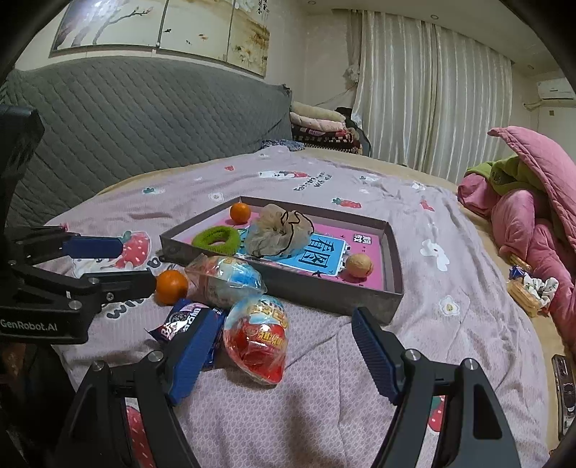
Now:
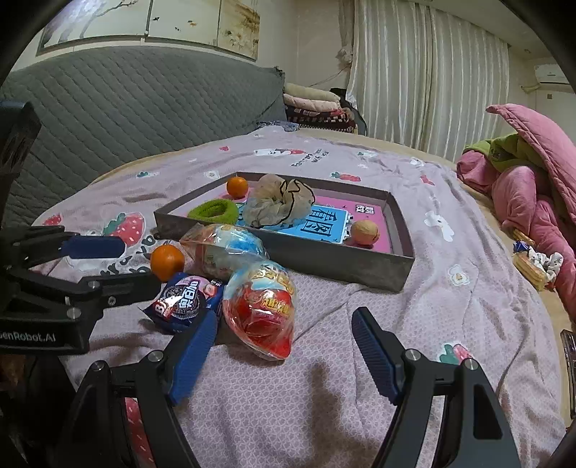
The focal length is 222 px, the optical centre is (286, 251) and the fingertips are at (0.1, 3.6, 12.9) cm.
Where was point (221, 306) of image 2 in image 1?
[222, 333]
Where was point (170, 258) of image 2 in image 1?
[175, 283]
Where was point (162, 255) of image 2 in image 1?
[167, 279]
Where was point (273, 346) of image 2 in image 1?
[266, 372]
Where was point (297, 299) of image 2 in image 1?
[290, 329]
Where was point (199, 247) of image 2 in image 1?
[202, 277]
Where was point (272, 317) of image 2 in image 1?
[266, 348]
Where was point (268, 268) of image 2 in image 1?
[265, 303]
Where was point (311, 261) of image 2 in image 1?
[305, 293]
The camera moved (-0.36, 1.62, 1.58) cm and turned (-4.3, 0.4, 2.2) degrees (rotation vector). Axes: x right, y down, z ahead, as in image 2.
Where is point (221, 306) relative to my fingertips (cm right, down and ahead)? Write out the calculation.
Match in image 1: (222, 333)
Lens distortion: too large to triangulate
Estimated depth: about 16.5 cm
Right of the camera: about -5.1 cm
Down from the camera: about 4.3 cm
Offset = (right, down, depth) - fingertips = (-5.1, 4.3, 16.5) - (0.1, 3.6, 12.9) = (-5.2, 0.7, 3.6) cm
Between the fingers? no
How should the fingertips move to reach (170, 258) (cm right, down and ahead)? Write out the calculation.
Match in image 1: (175, 283)
Lens distortion: too large to triangulate
Estimated depth: about 20.3 cm
Right of the camera: about -11.7 cm
Down from the camera: about 0.7 cm
Offset = (right, down, depth) - fingertips = (-11.7, 0.7, 20.3) - (0.1, 3.6, 12.9) = (-11.8, -2.9, 7.4) cm
Between the fingers? no
